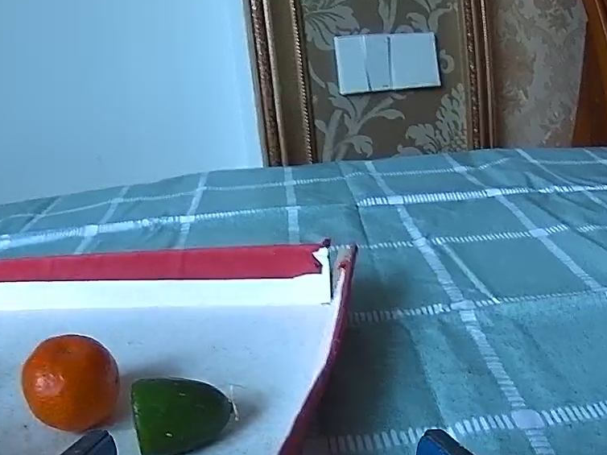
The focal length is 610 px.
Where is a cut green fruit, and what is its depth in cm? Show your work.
Pixel: (182, 415)
Opposite edges: (133, 421), (232, 405)
Size in the image = sqrt((232 - 133)**2 + (421 - 405)**2) = 100 px
Physical size ~ 4.0 cm
Distance = focal length * physical size / size in the image = 610 * 4.0 / 100 = 24.4 cm
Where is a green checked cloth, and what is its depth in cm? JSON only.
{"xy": [566, 309], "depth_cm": 30.7}
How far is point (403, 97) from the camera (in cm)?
91.3
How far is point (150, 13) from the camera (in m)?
0.842
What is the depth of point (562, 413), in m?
0.228
